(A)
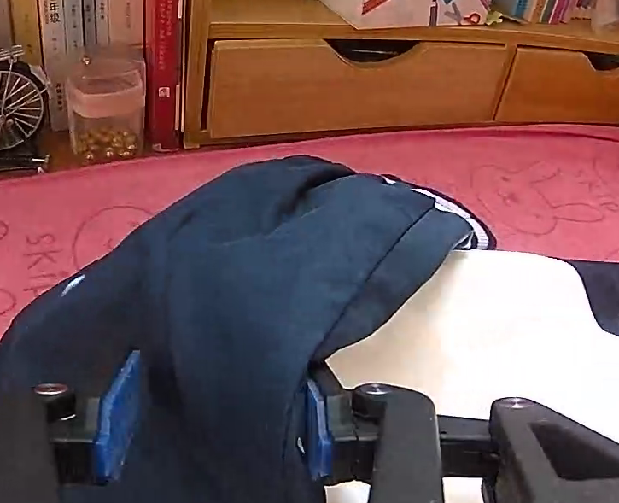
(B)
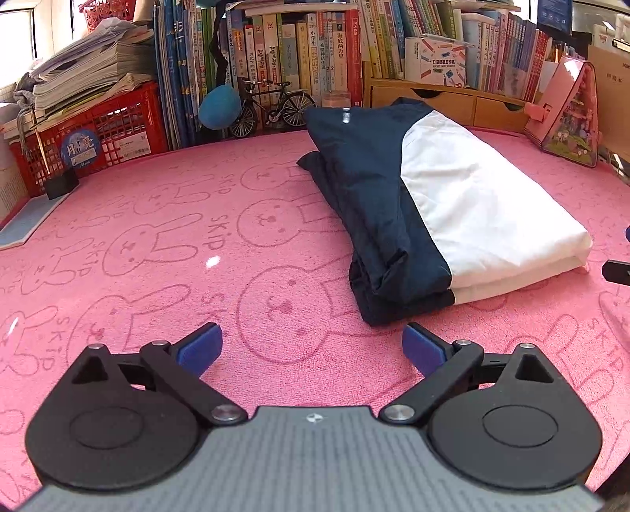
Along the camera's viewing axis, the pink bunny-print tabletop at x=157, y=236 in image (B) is twenty-five centimetres out.
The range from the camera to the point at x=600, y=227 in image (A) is forty-three centimetres.
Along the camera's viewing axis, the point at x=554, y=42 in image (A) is forty-six centimetres out.
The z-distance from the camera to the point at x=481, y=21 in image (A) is forty-three centimetres.
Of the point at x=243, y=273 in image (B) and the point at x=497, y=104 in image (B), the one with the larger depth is the point at x=497, y=104 in image (B).
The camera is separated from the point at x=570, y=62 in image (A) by forty-eight centimetres.
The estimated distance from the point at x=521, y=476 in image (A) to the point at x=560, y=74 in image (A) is forty-eight centimetres.
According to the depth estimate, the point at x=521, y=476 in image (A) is eight centimetres from the camera.
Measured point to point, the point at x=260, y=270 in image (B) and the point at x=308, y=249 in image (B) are four centimetres apart.
